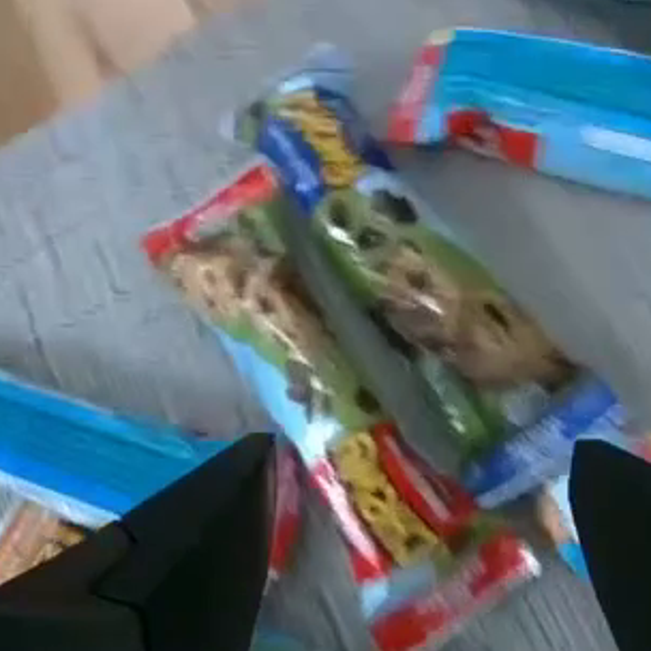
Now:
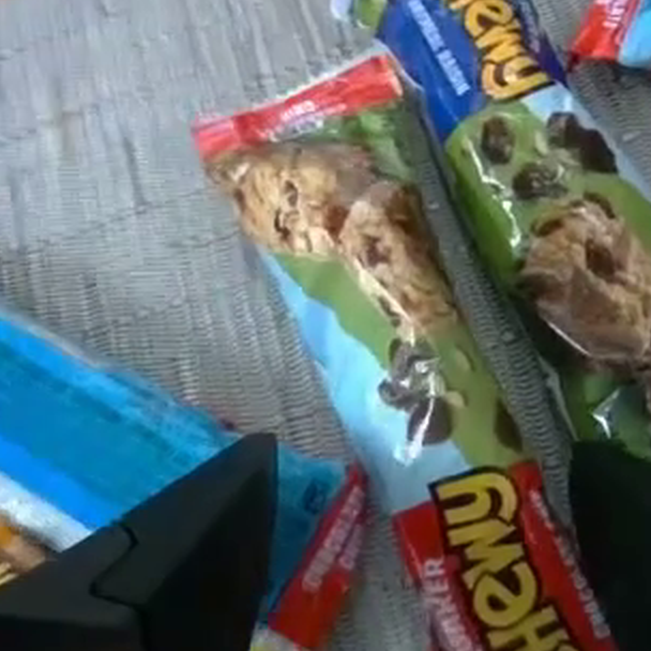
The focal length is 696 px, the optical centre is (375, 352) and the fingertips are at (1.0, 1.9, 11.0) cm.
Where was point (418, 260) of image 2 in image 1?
[293, 306]
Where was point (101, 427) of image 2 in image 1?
[118, 451]
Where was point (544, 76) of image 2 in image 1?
[366, 165]
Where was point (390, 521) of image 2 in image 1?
[308, 474]
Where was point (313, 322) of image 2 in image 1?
[242, 357]
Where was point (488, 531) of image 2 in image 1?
[363, 468]
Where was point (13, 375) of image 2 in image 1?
[52, 429]
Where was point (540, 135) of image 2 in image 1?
[367, 207]
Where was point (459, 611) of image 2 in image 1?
[354, 519]
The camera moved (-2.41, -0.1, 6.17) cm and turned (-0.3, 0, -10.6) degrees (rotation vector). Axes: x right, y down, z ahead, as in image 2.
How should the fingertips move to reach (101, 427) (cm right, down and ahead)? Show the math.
Match in image 1: (118, 451)
Lens distortion: small
Without the rotation = (118, 451) rotated by (0.3, 0, 10.6) degrees = (105, 398)
Shift in y = 398 - 427 = -29 px
Pixels from centre = 398 - 352 = 46 px
Depth = (focal length · move down - pixels from centre · move ahead) / shift = (696 · (-0.1) - 46 · 6.17) / (-29) = (-69.6 - 283.82) / (-29) = -353.42 / (-29) = 12.2 cm
Right of the camera = (x - centre x) · depth / focal length = (101 - 375) · 12.2 / 696 = -4.8 cm
Down from the camera = (y - centre y) · depth / focal length = (427 - 352) · 12.2 / 696 = 1.3 cm
From the fingertips = (right, down, depth) - fingertips = (-4.8, 1.3, 12.2) - (1.0, 1.9, 11.0) = (-5.8, -0.6, 1.2) cm
Would the fingertips close on that exact spot? no
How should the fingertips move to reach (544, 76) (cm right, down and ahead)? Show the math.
Match in image 1: (366, 165)
Lens distortion: small
Without the rotation = (366, 165) rotated by (0.3, 0, 10.6) degrees = (401, 163)
Shift in x = 401 - 544 = -143 px
Pixels from centre = 401 - 375 = 26 px
Depth = (focal length · move right - pixels from centre · move ahead) / shift = (696 · (-2.41) - 26 · 6.17) / (-143) = (-1677.36 - 160.42) / (-143) = -1837.78 / (-143) = 12.9 cm
Right of the camera = (x - centre x) · depth / focal length = (544 - 375) · 12.9 / 696 = 3.1 cm
Down from the camera = (y - centre y) · depth / focal length = (76 - 352) · 12.9 / 696 = -5.1 cm
From the fingertips = (right, down, depth) - fingertips = (3.1, -5.1, 12.9) - (1.0, 1.9, 11.0) = (2.1, -7.0, 1.9) cm
Would the fingertips close on that exact spot? no
